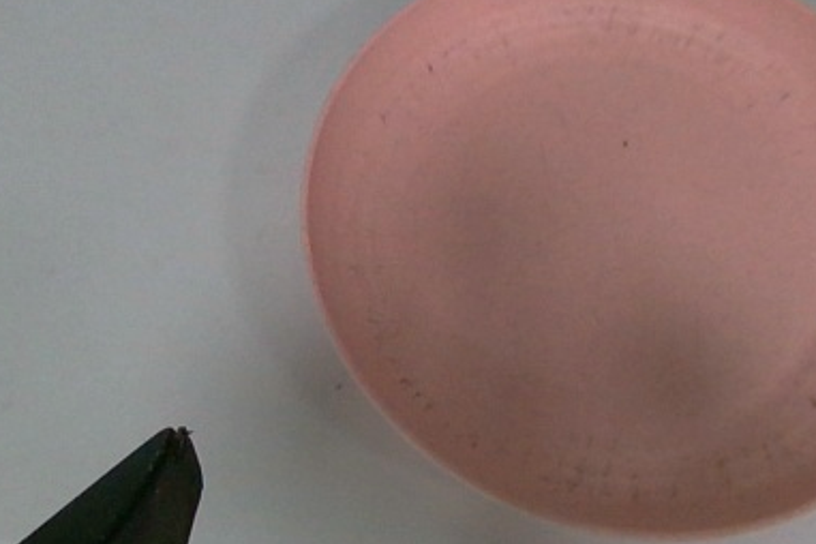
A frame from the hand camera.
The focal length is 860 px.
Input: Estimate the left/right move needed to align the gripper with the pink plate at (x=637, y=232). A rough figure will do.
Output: 6cm right
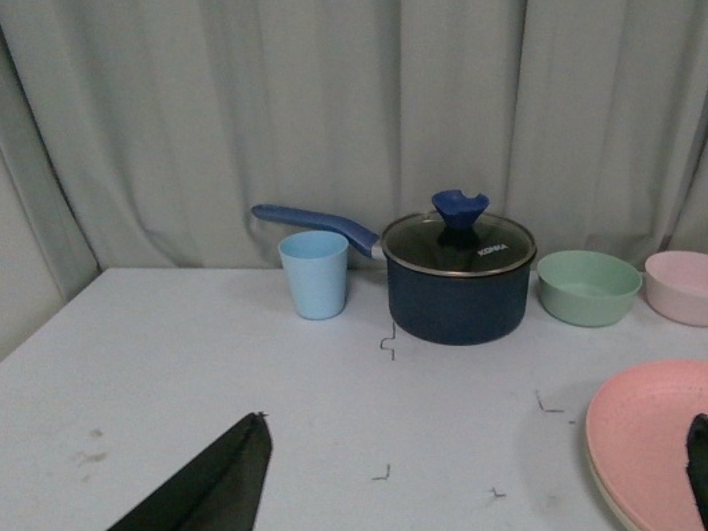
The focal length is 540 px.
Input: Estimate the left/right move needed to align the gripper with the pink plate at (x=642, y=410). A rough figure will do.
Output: 19cm right
